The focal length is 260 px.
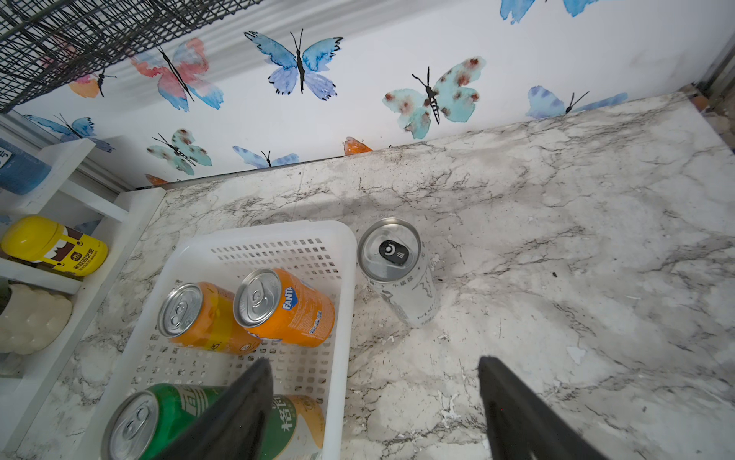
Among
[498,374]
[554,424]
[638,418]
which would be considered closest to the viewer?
[554,424]

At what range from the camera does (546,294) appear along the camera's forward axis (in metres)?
0.29

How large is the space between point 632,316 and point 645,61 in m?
0.32

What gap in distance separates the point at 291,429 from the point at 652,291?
14.69 inches

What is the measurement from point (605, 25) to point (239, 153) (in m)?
0.61

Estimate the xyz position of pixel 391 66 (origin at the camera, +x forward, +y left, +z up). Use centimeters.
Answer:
(37.3, -3.2, 22.0)

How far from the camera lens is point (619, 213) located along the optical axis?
30.3 cm

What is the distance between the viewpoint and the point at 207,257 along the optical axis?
34.7 centimetres

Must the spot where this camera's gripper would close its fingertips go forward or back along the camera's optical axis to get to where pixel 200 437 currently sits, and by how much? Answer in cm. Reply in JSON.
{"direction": "back", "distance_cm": 3.3}

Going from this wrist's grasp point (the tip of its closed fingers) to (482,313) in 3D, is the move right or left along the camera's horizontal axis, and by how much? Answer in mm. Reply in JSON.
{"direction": "right", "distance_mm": 130}

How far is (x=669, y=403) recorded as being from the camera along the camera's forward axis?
0.724ft

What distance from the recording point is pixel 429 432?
25.9 centimetres

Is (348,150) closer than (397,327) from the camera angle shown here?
No

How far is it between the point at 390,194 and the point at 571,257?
245 millimetres

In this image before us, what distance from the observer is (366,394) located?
29.1 cm

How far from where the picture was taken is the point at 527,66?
1.161 ft

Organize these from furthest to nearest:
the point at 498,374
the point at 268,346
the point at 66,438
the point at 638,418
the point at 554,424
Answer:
the point at 66,438
the point at 268,346
the point at 638,418
the point at 498,374
the point at 554,424

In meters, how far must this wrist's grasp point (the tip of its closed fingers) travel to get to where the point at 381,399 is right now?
0.23

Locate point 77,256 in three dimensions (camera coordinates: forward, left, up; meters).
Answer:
(0.482, 0.549, -0.048)

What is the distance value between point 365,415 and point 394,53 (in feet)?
1.41

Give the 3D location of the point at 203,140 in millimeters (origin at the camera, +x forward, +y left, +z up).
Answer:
(526, 340, 168)

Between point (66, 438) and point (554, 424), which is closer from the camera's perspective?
point (554, 424)

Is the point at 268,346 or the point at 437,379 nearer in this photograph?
the point at 437,379

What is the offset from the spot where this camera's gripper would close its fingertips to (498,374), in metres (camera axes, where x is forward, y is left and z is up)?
(-0.010, -0.042, 0.005)

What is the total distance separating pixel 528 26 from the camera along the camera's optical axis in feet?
1.05

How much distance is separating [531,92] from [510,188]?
143 mm

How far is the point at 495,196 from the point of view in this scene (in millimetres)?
360
